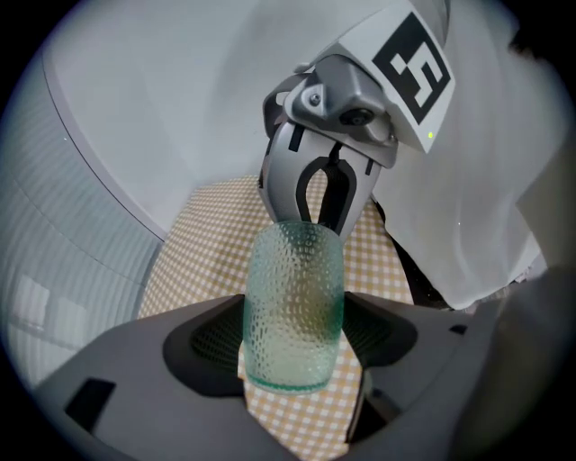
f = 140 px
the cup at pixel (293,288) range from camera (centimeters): 6.8
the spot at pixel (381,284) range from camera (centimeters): 18.9
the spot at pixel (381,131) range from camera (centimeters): 6.5
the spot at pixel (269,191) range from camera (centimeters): 8.0
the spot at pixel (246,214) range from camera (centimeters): 32.8
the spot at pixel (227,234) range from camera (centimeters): 30.0
